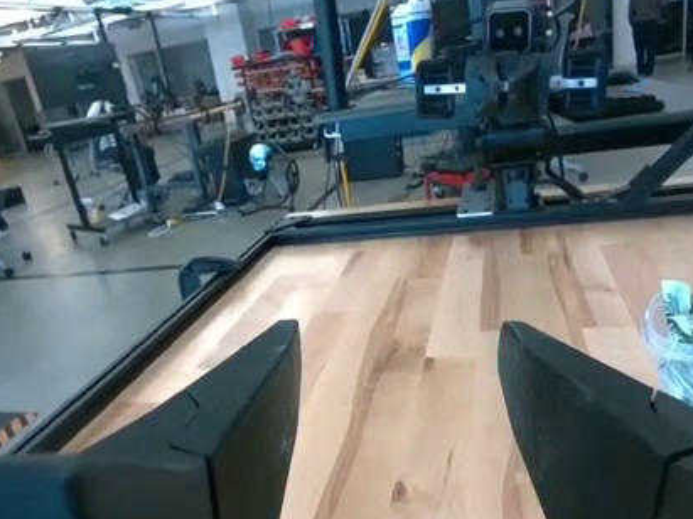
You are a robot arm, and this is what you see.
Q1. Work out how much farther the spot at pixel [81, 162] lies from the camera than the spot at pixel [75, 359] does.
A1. 2.23 metres

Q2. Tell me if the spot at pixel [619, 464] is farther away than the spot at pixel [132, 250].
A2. no

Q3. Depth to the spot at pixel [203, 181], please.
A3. 4.05 metres

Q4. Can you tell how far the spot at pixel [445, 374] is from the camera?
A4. 0.44 metres

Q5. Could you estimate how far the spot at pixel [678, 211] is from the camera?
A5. 0.65 metres

